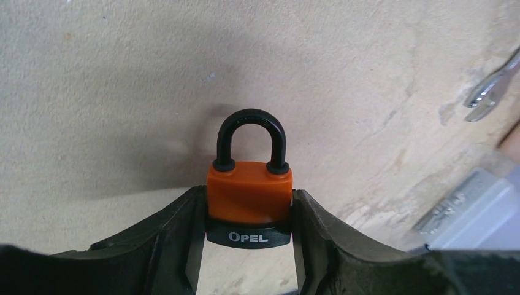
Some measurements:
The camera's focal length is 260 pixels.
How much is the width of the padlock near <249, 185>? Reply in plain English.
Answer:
In reality, the padlock near <249, 185> is 40 mm wide.
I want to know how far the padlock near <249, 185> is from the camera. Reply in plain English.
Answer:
The padlock near <249, 185> lies at roughly 122 mm from the camera.
